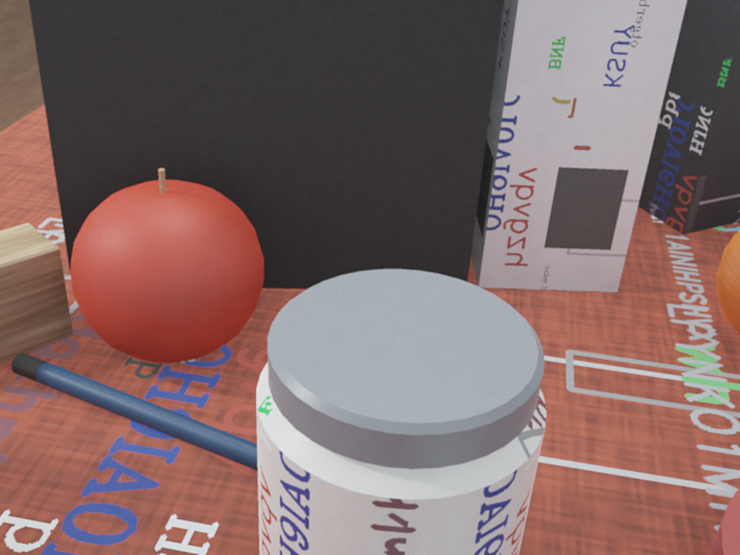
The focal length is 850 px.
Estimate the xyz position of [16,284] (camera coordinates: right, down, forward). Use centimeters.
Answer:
(-14.9, 0.3, 35.9)

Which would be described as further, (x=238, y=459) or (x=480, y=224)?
(x=480, y=224)

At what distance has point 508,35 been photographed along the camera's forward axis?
0.39m

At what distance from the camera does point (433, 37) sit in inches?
14.64

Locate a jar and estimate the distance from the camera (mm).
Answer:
(398, 419), 205 mm

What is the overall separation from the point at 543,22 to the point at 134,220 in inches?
7.68

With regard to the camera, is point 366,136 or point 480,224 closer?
point 366,136

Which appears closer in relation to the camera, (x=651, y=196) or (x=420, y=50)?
(x=420, y=50)

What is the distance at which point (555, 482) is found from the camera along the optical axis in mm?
327

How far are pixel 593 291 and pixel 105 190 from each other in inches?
9.90

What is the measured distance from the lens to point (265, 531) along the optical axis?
25.1cm

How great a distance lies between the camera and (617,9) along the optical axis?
372 millimetres

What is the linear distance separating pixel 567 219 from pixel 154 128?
0.669 feet

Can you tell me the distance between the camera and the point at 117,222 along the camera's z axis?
0.34 metres

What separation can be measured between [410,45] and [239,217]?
0.348ft

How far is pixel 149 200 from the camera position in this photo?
347 millimetres

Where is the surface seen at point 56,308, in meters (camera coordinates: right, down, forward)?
(-0.139, 0.014, 0.378)

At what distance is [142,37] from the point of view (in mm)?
366
